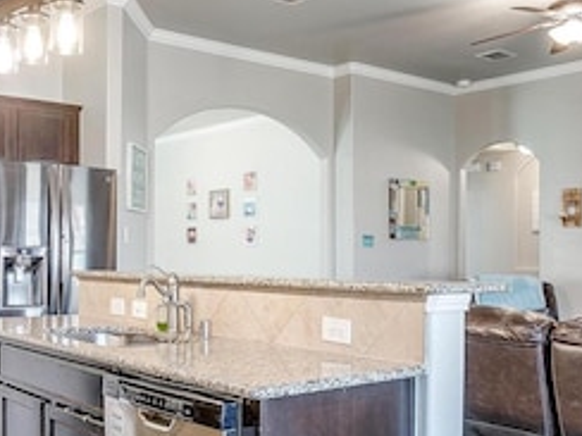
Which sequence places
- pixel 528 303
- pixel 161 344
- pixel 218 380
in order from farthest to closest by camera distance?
pixel 528 303 > pixel 161 344 > pixel 218 380

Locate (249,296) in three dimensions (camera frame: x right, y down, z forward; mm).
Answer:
(-171, 304, 2858)

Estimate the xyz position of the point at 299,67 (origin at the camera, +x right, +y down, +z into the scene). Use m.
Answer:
(0.03, -1.37, 7.09)

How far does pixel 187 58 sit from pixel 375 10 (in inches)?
61.9

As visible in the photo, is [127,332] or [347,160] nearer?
[127,332]

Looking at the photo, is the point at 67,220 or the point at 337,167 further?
the point at 337,167

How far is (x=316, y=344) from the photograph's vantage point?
2600 millimetres

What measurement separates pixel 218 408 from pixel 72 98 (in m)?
4.12

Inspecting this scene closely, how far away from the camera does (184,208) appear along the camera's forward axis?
9.86 m

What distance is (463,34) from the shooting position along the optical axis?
6.34 m

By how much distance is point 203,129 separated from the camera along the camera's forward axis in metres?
9.56

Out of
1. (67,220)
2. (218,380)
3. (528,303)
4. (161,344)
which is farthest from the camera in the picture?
(528,303)

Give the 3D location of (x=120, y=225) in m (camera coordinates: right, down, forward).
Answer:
(-1.22, 0.05, 5.19)

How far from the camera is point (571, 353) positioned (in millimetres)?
3554

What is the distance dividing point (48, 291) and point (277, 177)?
429 centimetres

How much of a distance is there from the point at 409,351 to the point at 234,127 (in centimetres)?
710

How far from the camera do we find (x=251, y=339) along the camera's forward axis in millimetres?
2813

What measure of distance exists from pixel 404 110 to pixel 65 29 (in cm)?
525

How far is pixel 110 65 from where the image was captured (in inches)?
204

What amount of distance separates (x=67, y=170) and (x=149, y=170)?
35.8 inches

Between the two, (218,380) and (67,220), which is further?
(67,220)

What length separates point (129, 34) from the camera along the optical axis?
545cm

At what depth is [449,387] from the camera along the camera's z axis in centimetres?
242
